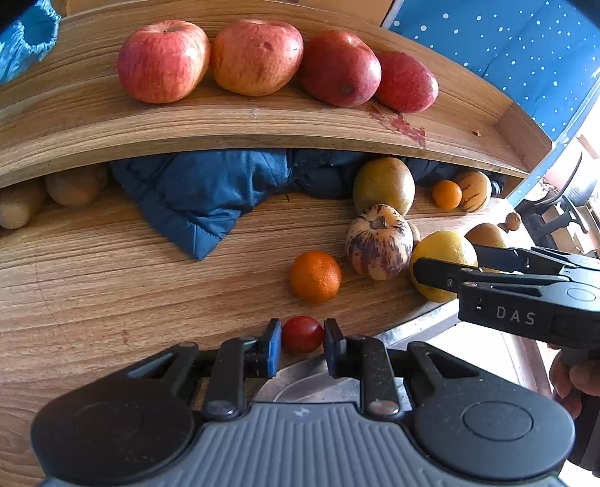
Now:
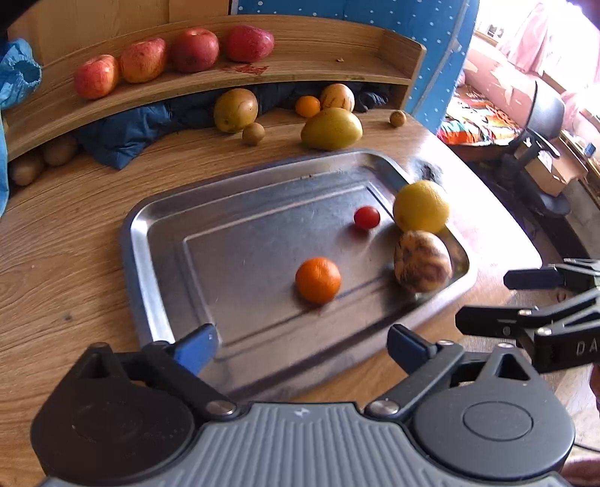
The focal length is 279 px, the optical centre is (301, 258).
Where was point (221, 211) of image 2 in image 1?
hidden
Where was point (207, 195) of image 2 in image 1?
hidden
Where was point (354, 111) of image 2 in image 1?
hidden
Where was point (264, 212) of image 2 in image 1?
hidden
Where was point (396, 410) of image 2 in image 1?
on the gripper
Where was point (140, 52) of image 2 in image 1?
[266, 41]
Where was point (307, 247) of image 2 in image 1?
hidden
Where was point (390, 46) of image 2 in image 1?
[514, 124]
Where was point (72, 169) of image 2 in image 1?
[100, 224]
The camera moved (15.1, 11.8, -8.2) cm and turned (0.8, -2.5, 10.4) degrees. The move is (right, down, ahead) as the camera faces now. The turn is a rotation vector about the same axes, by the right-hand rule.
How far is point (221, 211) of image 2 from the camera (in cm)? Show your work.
Match in image 1: hidden, so can't triangulate
Estimated depth ≈ 24.5 cm
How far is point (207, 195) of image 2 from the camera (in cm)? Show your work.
Match in image 1: hidden, so can't triangulate
Estimated depth ≈ 24.6 cm
